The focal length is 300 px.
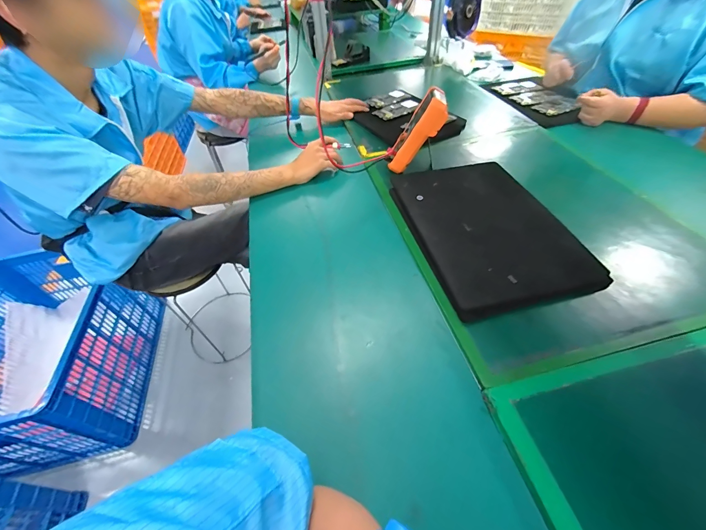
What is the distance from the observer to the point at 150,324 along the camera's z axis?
4.044ft

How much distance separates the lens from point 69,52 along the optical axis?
549mm

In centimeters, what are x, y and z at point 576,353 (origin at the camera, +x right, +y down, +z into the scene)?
(29.4, 11.6, 39.6)

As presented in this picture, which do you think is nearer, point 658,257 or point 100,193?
point 658,257

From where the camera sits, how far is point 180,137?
2168 mm

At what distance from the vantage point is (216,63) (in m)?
1.160

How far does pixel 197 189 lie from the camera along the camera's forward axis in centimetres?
63.9

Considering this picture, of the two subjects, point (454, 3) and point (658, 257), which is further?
point (454, 3)

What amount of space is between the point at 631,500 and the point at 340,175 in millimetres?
799

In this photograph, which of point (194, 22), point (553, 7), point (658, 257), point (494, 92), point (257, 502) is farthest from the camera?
point (553, 7)

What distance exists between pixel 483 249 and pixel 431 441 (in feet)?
0.982

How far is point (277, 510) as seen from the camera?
0.667 ft

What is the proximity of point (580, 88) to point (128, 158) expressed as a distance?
3.972 feet

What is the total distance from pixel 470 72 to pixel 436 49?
17.0 cm

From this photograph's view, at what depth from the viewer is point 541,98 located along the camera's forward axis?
88.0 cm

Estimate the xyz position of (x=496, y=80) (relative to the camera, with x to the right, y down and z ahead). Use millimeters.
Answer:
(477, -611, 996)

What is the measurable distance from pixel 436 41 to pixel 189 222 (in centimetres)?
105.7

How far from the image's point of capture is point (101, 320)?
0.981m

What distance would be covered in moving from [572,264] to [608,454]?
1.054 feet

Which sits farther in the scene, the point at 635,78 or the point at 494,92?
the point at 494,92

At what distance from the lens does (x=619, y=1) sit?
76.7 cm

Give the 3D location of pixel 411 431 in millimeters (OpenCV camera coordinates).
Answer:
(76, 216, 391)

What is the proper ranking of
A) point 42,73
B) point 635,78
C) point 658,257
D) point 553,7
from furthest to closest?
point 553,7
point 635,78
point 42,73
point 658,257
